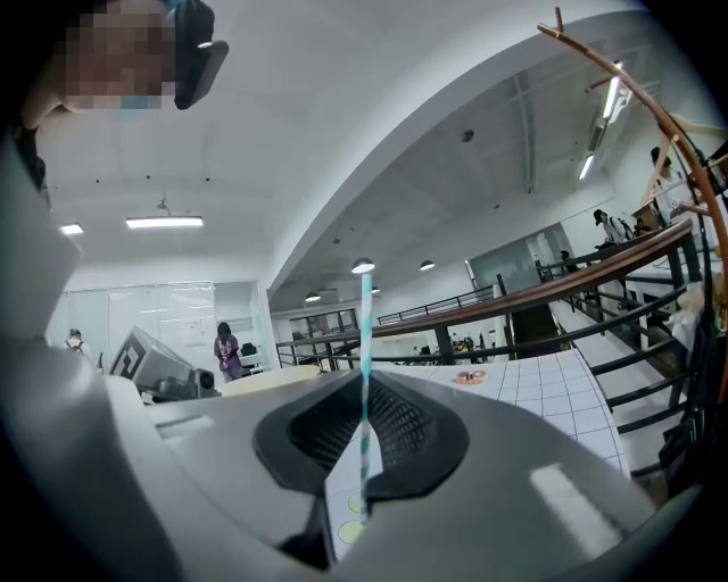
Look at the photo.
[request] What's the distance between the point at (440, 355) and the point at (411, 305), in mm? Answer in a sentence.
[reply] Taking depth into account, the point at (440, 355) and the point at (411, 305) are 5894 mm apart.
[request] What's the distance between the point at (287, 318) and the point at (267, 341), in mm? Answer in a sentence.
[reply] Taking depth into account, the point at (287, 318) and the point at (267, 341) are 2687 mm apart.
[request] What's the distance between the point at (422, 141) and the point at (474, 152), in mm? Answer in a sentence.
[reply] Taking depth into account, the point at (422, 141) and the point at (474, 152) are 1265 mm apart.
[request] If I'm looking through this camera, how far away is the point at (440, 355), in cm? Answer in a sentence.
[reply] From the lens, the point at (440, 355) is about 82.7 cm away.
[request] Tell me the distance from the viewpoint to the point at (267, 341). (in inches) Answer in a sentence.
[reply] The distance between the lens and the point at (267, 341) is 119.4 in.
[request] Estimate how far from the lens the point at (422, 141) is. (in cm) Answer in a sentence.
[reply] Measured from the camera, the point at (422, 141) is 239.7 cm away.
